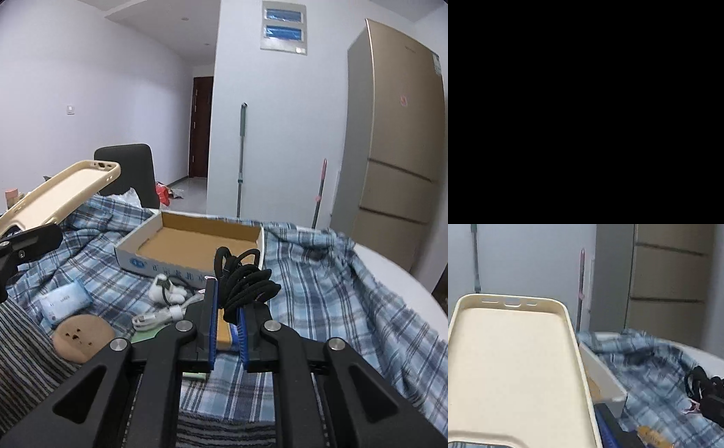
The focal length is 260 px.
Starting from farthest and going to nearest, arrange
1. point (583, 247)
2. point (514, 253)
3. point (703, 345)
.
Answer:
point (703, 345) > point (583, 247) > point (514, 253)

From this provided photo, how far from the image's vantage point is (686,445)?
0.321 meters

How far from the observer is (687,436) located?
35.3 centimetres

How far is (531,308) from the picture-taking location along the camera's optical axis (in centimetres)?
16.9

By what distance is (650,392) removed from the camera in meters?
0.457

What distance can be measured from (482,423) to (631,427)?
0.305 meters

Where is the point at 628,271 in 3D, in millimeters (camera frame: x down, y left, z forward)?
(-297, -209, 1211)

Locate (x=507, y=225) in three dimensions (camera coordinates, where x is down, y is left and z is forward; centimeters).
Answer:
(-62.0, 40.8, 133.0)

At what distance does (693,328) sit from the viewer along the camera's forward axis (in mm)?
1430

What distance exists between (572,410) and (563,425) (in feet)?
0.034

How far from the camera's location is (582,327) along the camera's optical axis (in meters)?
1.737

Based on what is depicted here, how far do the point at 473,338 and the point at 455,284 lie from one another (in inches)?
55.36

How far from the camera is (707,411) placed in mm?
189

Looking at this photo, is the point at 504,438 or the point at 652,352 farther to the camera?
the point at 652,352

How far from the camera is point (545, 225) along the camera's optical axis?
1.407 metres

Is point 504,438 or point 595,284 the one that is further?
point 595,284

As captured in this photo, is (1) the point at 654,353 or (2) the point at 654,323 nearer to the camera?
(1) the point at 654,353

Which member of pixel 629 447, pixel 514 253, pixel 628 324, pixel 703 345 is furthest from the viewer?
pixel 703 345

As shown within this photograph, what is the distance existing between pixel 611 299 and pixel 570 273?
1.088 ft

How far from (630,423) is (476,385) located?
0.306 meters

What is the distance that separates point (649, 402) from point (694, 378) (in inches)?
8.80

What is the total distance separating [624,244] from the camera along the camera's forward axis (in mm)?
1219

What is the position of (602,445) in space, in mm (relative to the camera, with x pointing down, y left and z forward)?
(43, -8, 99)
